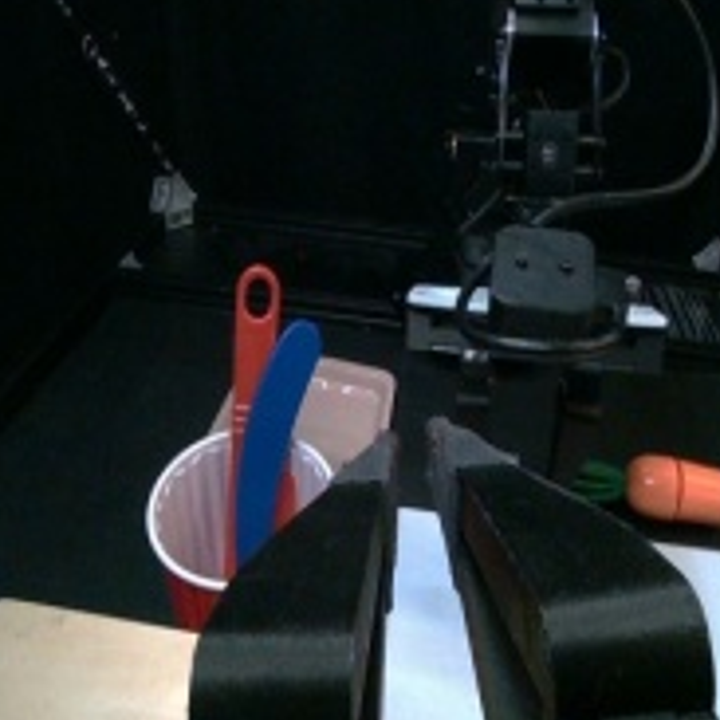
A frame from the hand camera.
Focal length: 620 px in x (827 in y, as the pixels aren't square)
[INFO] the spot at pixel [651, 525] vs the blue toy knife at [285, 426] nearer: the blue toy knife at [285, 426]
[INFO] spatial distance the blue toy knife at [285, 426] to the red toy knife at [253, 340]: 0.042m
[INFO] sensor-to-red toy knife at [253, 340] distance: 0.363m
